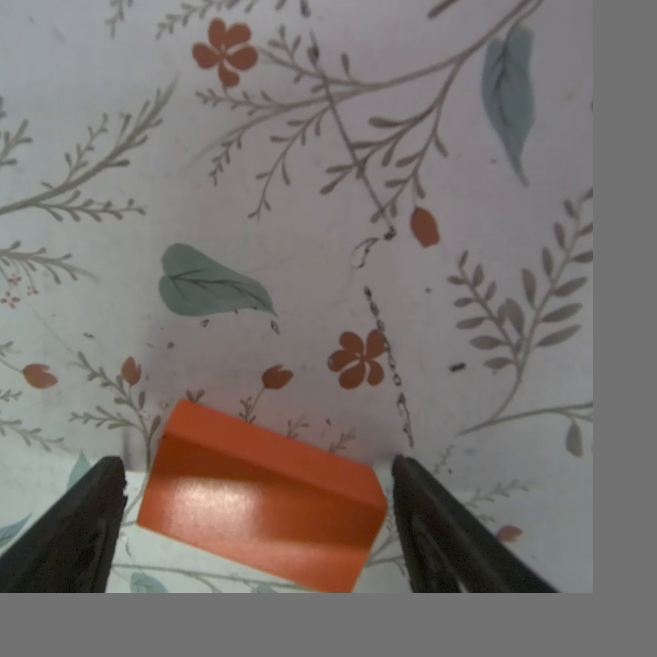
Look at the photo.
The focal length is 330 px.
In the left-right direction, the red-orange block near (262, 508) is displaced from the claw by 0.002 m to the right.
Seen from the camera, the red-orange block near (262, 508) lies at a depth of 0.083 m.
